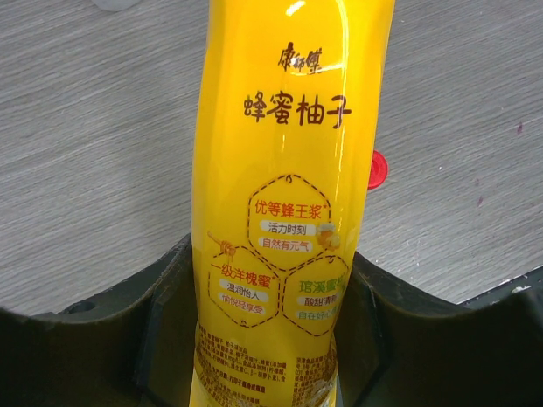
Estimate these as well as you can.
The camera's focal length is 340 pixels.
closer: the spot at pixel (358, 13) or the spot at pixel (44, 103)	The spot at pixel (358, 13)
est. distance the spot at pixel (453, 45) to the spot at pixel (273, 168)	28.5 centimeters
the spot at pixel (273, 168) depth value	7.9 centimeters
